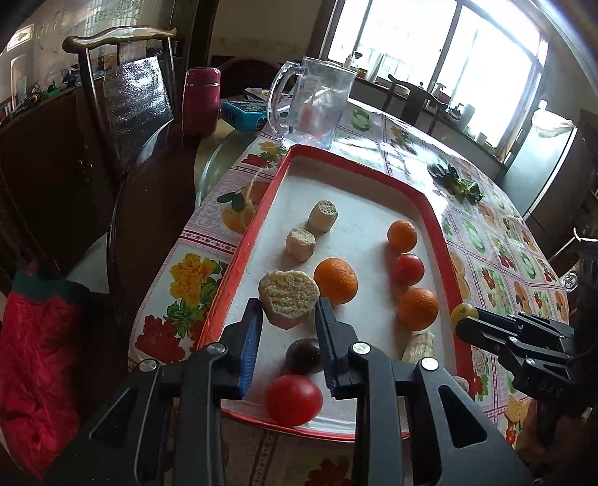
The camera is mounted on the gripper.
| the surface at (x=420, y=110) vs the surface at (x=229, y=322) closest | surface at (x=229, y=322) |
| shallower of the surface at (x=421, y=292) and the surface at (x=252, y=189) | surface at (x=421, y=292) |
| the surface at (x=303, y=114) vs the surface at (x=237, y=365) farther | surface at (x=303, y=114) |
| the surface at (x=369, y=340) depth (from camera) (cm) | 16 |
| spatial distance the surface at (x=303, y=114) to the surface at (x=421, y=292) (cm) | 27 |
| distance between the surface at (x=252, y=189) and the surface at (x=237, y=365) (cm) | 21 |
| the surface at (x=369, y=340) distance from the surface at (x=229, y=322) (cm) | 11 |
